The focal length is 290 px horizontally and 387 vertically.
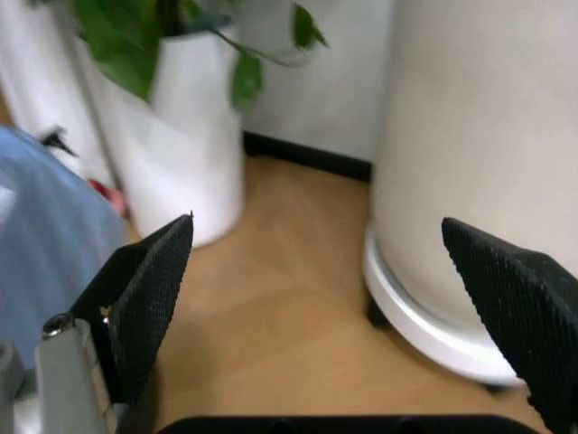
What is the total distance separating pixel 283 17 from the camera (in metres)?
0.971

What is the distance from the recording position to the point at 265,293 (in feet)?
2.424

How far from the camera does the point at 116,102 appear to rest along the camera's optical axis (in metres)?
0.672

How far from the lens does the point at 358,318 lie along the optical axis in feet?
2.235

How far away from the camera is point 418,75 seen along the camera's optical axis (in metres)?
0.419

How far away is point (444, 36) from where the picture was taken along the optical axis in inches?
14.57

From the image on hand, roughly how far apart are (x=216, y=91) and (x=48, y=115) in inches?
22.69

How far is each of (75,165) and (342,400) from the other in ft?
2.959

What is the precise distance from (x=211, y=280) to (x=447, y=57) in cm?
63.3

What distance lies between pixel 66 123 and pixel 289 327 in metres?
0.821

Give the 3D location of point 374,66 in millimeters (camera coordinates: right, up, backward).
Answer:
(274, 354, -904)

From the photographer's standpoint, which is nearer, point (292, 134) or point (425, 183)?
point (425, 183)

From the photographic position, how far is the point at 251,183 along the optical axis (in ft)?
3.528

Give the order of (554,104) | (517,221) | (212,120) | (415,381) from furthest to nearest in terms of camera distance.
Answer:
(212,120), (415,381), (517,221), (554,104)

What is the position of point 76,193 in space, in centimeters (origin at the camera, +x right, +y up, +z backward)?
(-17.8, 1.5, -24.5)

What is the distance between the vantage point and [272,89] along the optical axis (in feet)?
3.584

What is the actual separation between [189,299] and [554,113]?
0.721 metres

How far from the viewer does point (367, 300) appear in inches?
28.12

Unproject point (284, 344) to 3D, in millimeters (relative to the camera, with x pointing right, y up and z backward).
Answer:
(-5, -209, -644)

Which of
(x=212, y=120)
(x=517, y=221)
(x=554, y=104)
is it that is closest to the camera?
(x=554, y=104)

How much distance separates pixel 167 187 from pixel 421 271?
0.607 metres

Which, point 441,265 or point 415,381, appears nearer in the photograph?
point 441,265

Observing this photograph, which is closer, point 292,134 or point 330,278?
point 330,278
